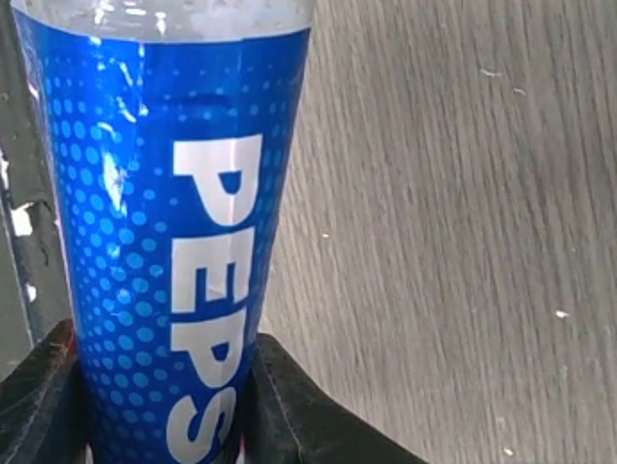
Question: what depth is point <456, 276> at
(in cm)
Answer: 26.2 cm

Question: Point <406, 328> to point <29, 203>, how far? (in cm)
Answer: 15.4 cm

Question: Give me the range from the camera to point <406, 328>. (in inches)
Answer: 10.6 in

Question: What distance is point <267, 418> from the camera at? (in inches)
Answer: 3.9 in

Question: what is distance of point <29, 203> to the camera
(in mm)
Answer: 300 mm

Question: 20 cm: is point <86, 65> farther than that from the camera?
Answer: no

